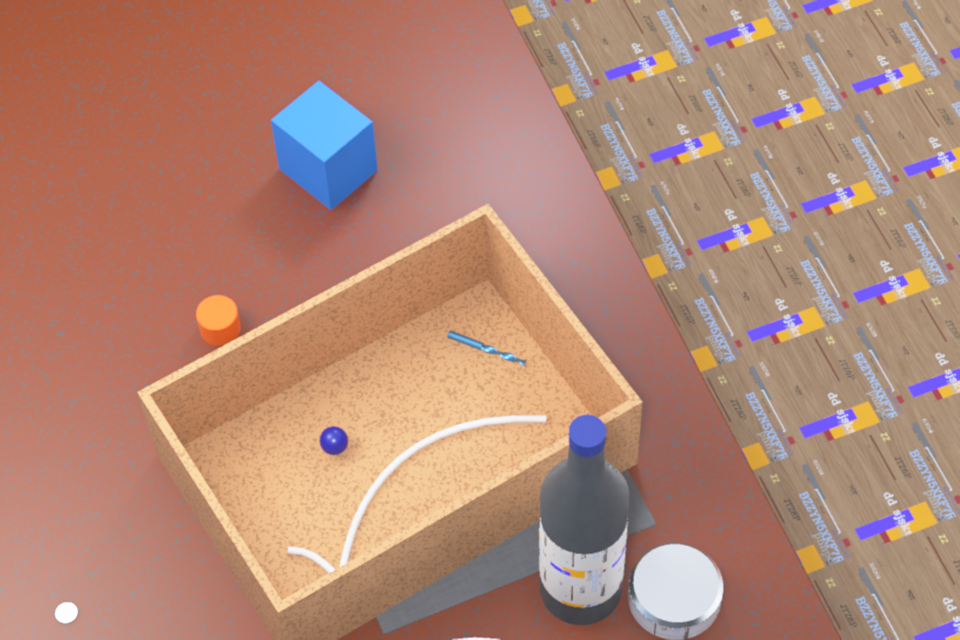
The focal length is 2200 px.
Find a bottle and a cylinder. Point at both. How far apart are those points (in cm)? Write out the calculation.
Bottle: at (583, 529), depth ≈ 184.5 cm
Cylinder: at (218, 320), depth ≈ 215.1 cm
Offset across the image ≈ 38.5 cm
Depth offset = 215.1 - 184.5 = 30.6 cm
Distance = sqrt(offset across the image^2 + depth offset^2) = sqrt(38.5^2 + 30.6^2) = 49.2 cm
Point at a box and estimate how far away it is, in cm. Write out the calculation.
Position in the image: (324, 144)
Edge pixels: (290, 104), (359, 184)
Apparent size = sqrt((359 - 290)^2 + (184 - 104)^2) = 106 px
Actual size ≈ 11.1 cm
Distance from the camera = focal length * actual size / apparent size = 2200 * 11.1 / 106 = 230.4 cm
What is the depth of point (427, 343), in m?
2.17
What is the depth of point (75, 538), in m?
2.07
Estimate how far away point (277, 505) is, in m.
2.08
